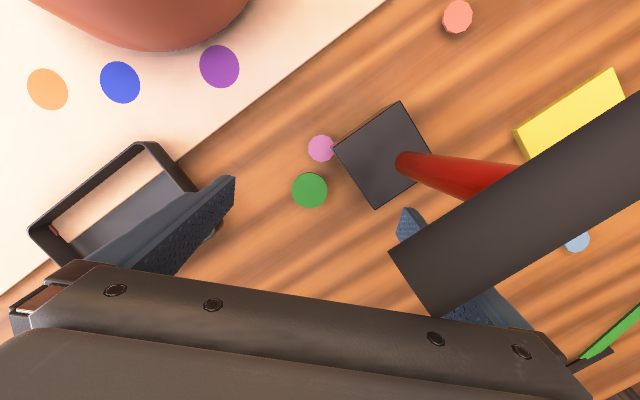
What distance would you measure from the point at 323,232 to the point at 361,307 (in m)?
0.273

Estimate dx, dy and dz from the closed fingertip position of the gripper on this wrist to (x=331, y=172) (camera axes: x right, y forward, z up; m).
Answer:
(0.015, 0.124, 0.039)

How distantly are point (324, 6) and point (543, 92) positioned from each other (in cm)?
27.2

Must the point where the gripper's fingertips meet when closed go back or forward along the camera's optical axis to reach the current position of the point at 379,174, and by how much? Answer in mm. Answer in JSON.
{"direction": "forward", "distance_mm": 65}

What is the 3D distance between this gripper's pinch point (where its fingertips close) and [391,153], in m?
0.108

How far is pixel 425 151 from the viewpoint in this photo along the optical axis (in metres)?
0.269

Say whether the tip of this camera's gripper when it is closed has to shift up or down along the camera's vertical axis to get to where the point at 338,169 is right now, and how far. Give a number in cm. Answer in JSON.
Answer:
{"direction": "up", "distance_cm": 4.2}

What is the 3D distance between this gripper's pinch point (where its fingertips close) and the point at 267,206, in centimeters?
14.7

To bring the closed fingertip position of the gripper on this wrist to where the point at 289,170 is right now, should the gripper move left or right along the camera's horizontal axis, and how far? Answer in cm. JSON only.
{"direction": "left", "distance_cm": 3.6}

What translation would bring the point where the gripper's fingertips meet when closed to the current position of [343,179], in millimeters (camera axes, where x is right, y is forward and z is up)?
(31, 126, 30)

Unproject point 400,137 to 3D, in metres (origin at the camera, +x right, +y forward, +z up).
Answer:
(0.080, 0.266, 0.062)

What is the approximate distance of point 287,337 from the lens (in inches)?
2.48

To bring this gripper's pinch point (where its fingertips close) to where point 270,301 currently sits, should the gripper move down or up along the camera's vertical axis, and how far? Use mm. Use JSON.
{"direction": "down", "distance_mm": 23}

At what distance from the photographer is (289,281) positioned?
364 mm

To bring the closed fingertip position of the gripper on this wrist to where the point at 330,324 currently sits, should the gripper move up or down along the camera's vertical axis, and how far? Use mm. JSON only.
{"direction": "down", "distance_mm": 27}

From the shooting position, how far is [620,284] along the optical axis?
14.78 inches

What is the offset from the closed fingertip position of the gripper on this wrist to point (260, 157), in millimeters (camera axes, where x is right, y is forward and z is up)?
(-71, 118, 56)

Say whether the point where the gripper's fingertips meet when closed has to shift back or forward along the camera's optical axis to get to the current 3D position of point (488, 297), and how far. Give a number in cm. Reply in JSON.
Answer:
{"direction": "back", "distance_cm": 9.6}

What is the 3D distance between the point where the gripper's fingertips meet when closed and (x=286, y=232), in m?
0.151

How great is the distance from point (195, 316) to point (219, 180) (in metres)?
0.133
